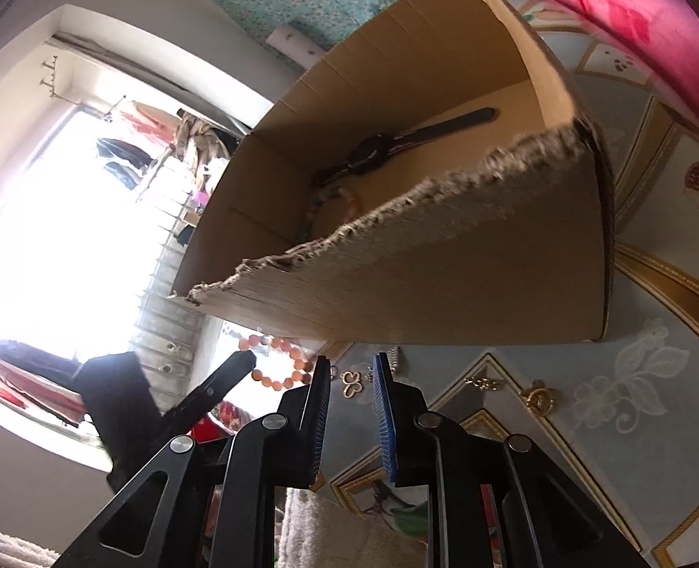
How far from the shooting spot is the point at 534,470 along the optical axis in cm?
5.1

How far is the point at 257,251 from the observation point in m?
0.294

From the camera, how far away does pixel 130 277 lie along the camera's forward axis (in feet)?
6.641

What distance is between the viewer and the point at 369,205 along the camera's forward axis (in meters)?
0.252

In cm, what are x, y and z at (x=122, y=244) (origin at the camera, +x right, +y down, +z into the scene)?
(-196.9, -36.0, 200.1)

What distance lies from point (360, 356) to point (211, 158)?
2099 millimetres

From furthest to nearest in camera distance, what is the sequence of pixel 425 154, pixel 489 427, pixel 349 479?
pixel 425 154 → pixel 349 479 → pixel 489 427

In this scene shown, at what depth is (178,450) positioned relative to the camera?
0.199 feet

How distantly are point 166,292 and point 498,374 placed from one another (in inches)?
105.53

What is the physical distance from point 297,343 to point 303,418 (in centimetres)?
16.4

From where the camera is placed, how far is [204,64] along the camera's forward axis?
128.8 cm

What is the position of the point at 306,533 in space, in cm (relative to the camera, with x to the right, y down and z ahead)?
(-3.1, 17.8, 15.5)

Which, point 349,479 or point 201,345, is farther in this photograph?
point 201,345

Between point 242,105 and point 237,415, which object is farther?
point 242,105

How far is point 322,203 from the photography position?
31.6 cm

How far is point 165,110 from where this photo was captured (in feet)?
6.125

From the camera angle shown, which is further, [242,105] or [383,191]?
[242,105]

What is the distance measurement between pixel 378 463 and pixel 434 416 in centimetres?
8.6

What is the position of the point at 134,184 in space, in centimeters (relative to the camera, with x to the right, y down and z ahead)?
(-183.0, -86.1, 193.3)

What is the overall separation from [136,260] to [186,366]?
102.9 cm

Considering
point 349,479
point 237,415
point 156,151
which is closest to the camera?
point 349,479

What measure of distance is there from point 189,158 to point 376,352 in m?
2.304

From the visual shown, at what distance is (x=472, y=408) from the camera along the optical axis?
119 mm
